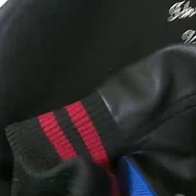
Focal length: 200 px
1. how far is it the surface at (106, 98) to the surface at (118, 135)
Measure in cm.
2.3 centimetres
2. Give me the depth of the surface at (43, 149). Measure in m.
0.112 metres
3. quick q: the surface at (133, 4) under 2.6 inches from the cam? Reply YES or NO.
NO
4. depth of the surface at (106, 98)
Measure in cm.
11.4 centimetres
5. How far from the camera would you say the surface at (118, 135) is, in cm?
11.3 centimetres
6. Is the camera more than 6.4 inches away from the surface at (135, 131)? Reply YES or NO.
NO
